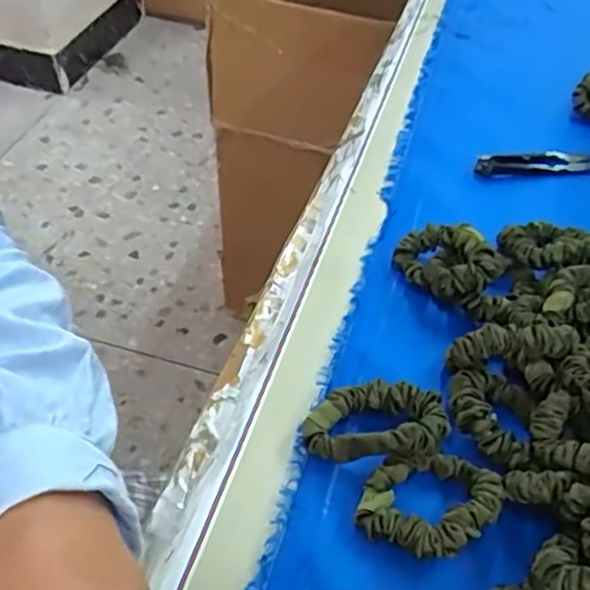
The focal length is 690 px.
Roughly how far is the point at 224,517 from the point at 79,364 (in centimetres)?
9.5

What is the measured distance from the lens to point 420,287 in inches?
16.78

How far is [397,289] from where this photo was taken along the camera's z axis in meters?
0.432

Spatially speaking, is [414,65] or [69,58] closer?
[414,65]

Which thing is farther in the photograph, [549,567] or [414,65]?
[414,65]

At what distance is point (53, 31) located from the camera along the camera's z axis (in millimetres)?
1730

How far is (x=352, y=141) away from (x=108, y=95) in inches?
58.57

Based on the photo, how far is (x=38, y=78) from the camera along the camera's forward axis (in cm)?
183.5

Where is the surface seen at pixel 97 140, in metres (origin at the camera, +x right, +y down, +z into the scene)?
(-0.483, -0.371, 1.745)

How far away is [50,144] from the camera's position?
5.672 feet

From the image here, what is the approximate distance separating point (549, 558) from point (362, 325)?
0.577ft

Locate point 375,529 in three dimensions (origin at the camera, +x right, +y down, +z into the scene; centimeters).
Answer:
(3.7, 10.7, 30.2)

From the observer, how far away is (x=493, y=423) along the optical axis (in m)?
0.336

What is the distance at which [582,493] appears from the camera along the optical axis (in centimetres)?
28.9

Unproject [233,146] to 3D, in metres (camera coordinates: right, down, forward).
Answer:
(-0.093, -0.221, 1.075)

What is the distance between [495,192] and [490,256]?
12.9 cm

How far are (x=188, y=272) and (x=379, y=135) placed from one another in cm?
94.4

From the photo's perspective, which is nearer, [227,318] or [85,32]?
[227,318]

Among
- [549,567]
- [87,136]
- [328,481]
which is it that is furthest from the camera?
[87,136]

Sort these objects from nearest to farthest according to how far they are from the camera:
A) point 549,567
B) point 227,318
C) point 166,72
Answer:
point 549,567
point 227,318
point 166,72

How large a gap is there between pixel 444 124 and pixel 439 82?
6.3 cm

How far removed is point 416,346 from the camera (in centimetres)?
39.6

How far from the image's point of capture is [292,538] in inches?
12.07
